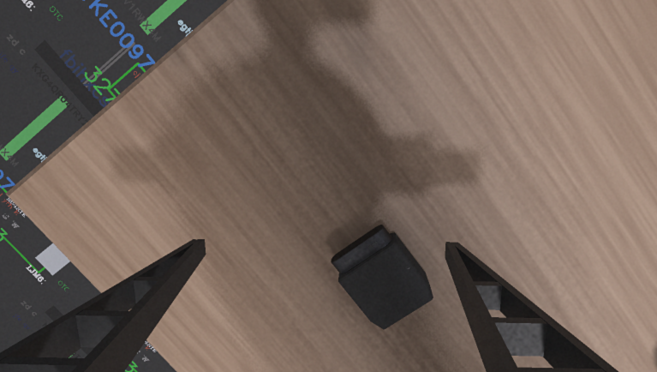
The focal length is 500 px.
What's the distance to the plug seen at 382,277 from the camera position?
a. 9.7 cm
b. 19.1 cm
b
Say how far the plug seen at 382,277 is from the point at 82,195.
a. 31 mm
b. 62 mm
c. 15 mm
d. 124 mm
d
